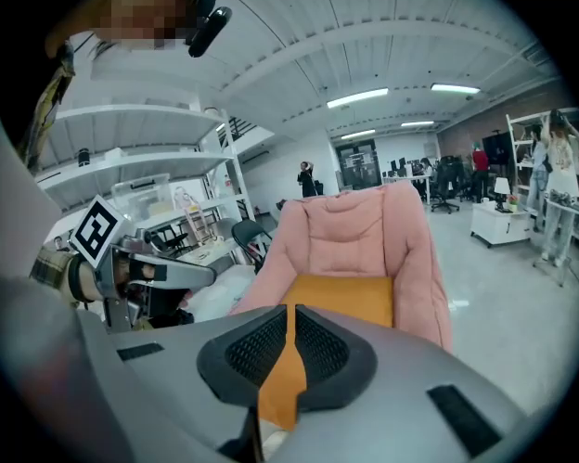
Comparing pixel (287,198) with the cushion at pixel (350,299), the nearer to the camera is the cushion at pixel (350,299).
Comparing pixel (328,219) with pixel (371,238), the nearer to the camera is pixel (371,238).
Comparing pixel (419,252) with pixel (297,171), the nearer to the camera is pixel (419,252).
Comparing pixel (166,274) with pixel (190,211), the nearer to the camera is pixel (166,274).
A string stretched from pixel (190,211) to the cushion at pixel (350,299) would measure 106cm.
The 3D distance between pixel (419,252) and pixel (297,171) comes to 476cm.
